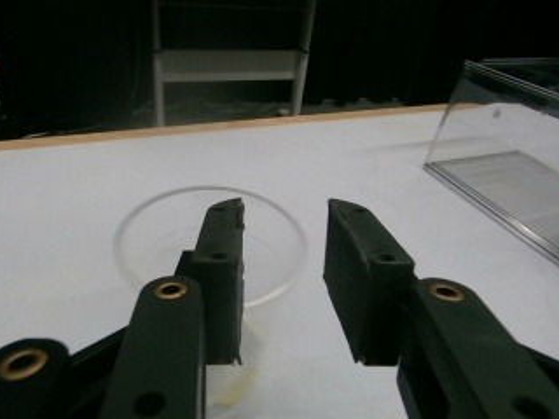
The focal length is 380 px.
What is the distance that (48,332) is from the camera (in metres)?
0.21

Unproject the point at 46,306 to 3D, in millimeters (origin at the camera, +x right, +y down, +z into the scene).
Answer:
(-150, 62, 230)

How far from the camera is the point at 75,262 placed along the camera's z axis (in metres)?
0.27

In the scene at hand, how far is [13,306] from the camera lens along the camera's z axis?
22.3 centimetres

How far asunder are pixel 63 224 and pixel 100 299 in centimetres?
9.2

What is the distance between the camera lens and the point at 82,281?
0.850 ft

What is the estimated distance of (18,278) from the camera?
0.24m

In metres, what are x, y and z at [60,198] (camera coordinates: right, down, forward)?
(-0.203, -0.010, 0.332)

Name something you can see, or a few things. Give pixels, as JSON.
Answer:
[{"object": "cup", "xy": [166, 205]}]

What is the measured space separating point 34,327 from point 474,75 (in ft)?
1.47

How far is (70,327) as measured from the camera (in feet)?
0.73

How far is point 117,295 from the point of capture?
263 millimetres

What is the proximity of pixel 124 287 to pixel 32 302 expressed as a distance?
62 mm

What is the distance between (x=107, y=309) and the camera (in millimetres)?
247
